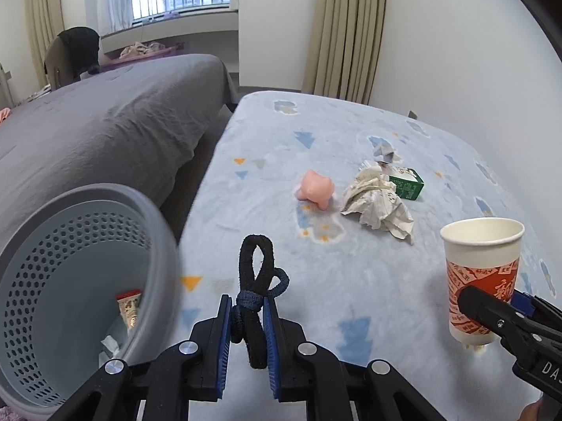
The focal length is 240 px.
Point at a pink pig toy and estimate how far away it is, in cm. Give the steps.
Position in the image: (314, 189)
Edge pixels: (310, 202), (322, 175)
Span in the image = sqrt((322 - 310)^2 + (202 - 175)^2) = 30 px
Actual span: about 2.8 cm
Distance from the camera = focal length * actual span / span in the image = 240 * 2.8 / 30 = 22.4 cm
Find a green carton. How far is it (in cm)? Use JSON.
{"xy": [409, 183], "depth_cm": 24.3}
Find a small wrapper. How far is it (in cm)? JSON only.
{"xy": [129, 305], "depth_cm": 36.3}
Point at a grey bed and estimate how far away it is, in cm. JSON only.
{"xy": [70, 144], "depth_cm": 32.9}
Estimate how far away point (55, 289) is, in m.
0.27
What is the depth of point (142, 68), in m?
0.71
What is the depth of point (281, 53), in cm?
142.7
